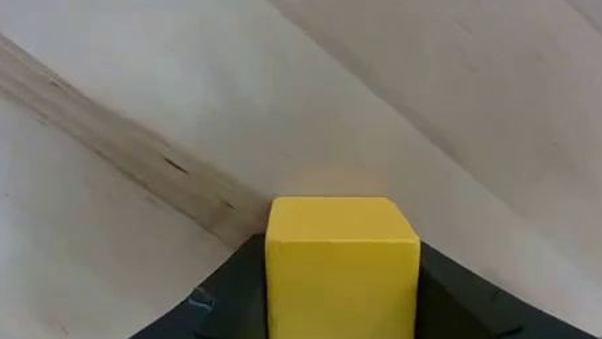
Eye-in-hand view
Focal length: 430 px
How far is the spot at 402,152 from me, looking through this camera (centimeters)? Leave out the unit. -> 10.9
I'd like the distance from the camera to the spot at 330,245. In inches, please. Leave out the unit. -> 3.3
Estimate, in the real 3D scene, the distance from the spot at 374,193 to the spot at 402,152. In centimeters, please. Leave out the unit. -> 1.3
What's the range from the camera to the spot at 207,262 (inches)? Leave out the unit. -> 4.5
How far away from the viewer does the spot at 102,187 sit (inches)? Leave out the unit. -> 4.4
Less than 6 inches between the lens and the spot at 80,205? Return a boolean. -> true
